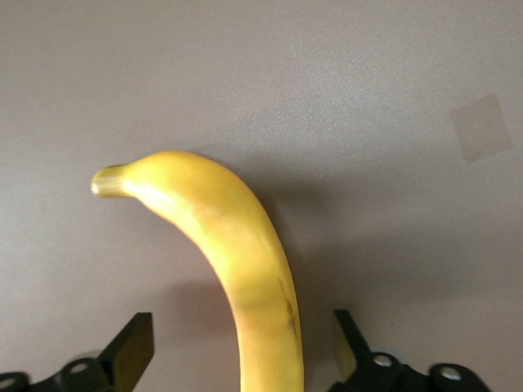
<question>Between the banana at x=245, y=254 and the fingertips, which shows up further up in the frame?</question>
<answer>the banana at x=245, y=254</answer>
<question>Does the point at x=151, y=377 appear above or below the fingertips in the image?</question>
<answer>below</answer>
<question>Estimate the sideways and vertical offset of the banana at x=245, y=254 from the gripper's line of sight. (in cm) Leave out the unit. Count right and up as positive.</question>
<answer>(0.1, 3.6)</answer>
